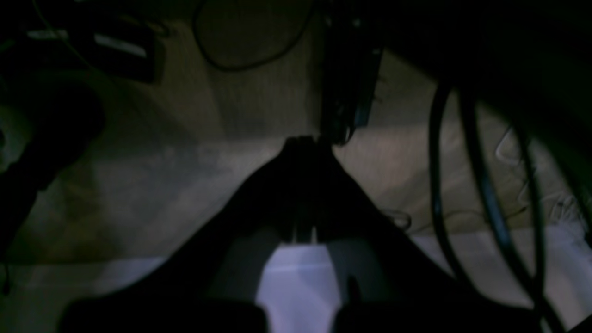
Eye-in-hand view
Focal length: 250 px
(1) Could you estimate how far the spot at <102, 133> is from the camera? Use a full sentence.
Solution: The spot at <102, 133> has a depth from the camera of 69.3 cm.
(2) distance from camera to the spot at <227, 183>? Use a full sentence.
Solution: The camera sees the spot at <227, 183> at a depth of 85.5 cm.
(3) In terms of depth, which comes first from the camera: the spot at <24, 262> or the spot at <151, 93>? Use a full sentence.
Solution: Measured from the camera, the closer of the spot at <24, 262> and the spot at <151, 93> is the spot at <151, 93>.
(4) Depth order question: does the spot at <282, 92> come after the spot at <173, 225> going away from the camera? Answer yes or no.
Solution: No.
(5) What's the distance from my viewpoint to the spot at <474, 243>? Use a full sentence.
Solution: The image puts the spot at <474, 243> at a depth of 129.7 cm.
